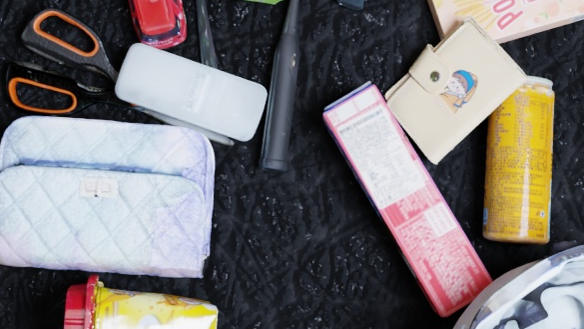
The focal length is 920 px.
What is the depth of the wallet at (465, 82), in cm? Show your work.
Endpoints: (405, 132), (499, 44)
True size: about 11.6 cm
Size in the image = sqrt((499 - 405)^2 + (132 - 44)^2) = 129 px
Distance = focal length * true size / size in the image = 920 * 11.6 / 129 = 82.7 cm
